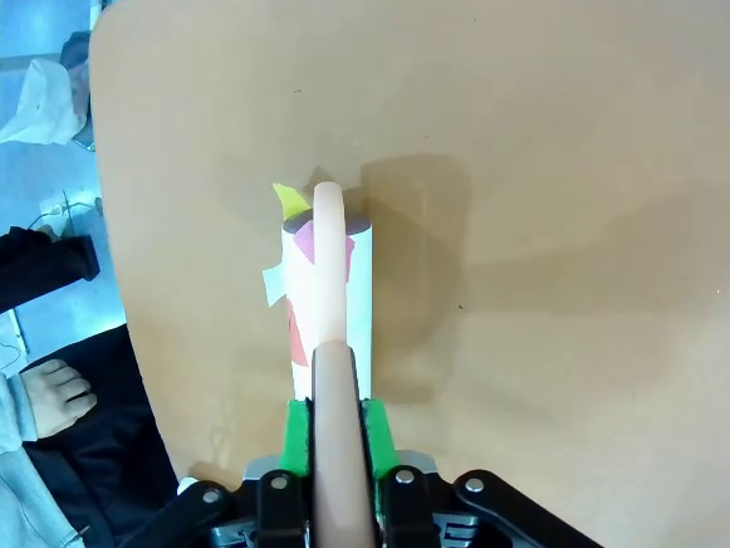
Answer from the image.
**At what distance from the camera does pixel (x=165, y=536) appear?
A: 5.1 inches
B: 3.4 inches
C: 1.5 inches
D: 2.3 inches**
B

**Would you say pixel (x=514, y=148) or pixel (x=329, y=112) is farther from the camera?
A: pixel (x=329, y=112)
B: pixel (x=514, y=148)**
A

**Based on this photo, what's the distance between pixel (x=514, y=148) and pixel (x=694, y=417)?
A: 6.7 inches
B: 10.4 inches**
A

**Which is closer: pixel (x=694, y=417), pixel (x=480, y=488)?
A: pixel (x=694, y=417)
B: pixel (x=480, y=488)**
B

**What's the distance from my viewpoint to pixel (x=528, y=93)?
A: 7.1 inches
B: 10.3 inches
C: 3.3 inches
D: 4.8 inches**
A

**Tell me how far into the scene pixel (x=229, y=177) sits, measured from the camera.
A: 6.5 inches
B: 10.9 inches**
B

